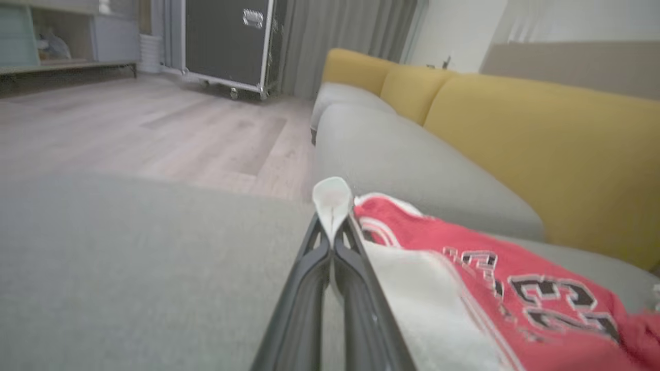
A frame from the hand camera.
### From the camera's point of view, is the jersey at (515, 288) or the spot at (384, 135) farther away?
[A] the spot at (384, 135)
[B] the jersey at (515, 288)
A

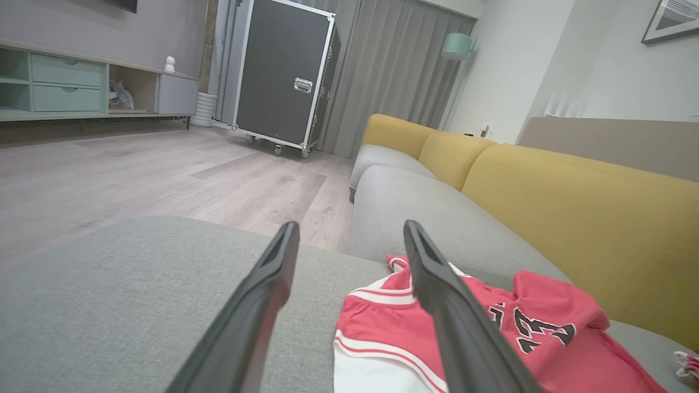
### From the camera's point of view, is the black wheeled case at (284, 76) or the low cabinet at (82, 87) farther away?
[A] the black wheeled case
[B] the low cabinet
A

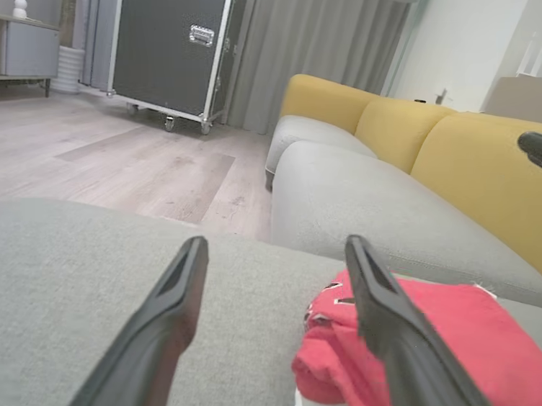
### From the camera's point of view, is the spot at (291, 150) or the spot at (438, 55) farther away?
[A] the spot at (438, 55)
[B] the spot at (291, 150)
A

